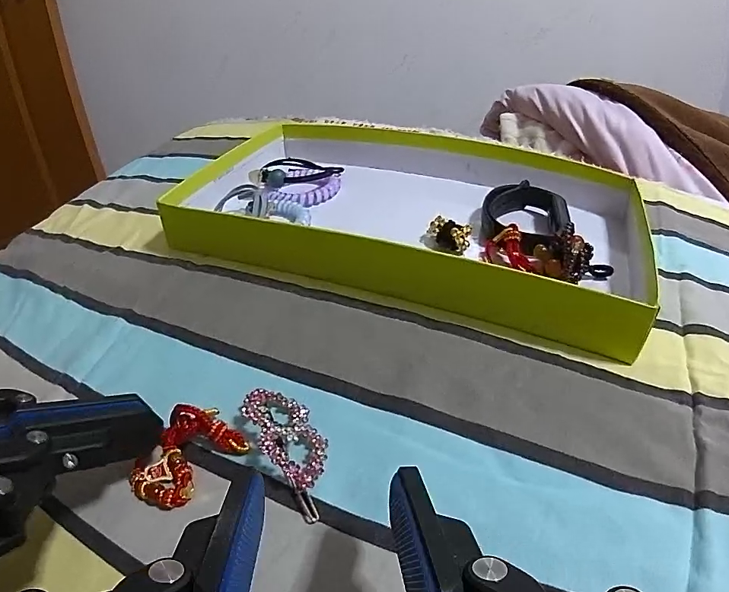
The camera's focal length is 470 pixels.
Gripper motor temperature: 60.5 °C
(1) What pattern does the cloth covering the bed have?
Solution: It has wide stripes in grey, light blue and yellow, separated by dark bands.
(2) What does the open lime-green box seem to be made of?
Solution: Cardboard
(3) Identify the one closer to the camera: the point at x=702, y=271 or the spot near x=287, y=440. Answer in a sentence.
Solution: It's the spot near x=287, y=440.
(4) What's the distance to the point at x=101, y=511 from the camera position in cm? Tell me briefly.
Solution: Somewhere near 14.3 centimetres.
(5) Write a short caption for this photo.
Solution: Robot gripper near small accessories on a bed
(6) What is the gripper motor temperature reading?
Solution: 60.5 °C
